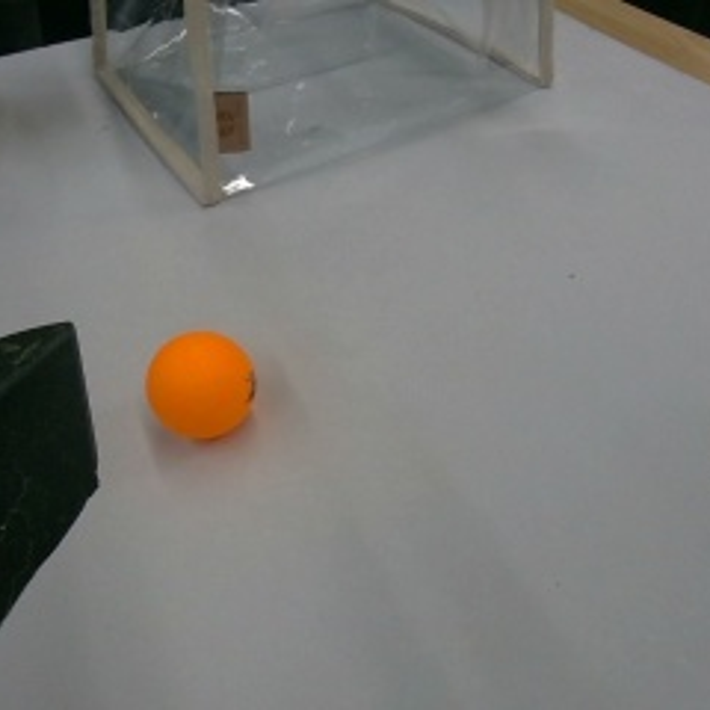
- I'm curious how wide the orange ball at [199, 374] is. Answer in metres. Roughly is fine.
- Approximately 0.04m.
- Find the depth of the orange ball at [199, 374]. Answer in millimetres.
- Approximately 228mm.
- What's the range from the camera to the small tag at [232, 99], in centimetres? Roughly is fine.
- Approximately 33cm.
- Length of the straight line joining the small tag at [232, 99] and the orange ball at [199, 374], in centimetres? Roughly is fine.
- Approximately 17cm.
